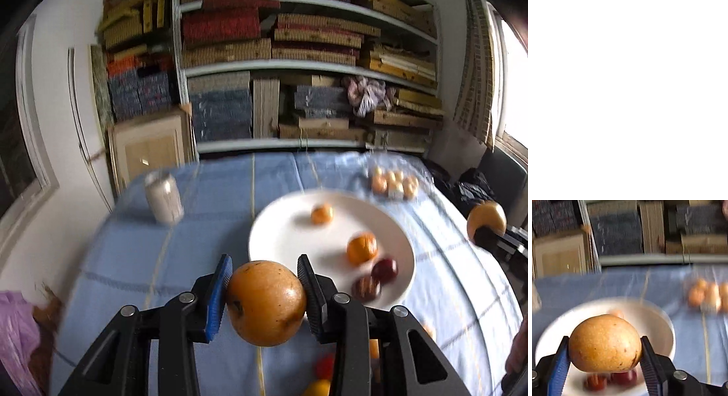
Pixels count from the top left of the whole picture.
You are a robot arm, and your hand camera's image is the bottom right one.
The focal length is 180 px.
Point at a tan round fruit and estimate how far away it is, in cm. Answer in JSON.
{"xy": [604, 343], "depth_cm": 9.9}
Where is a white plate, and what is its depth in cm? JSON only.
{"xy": [659, 335], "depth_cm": 31.6}
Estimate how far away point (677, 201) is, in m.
1.106
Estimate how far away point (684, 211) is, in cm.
105.8
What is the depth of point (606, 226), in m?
1.336
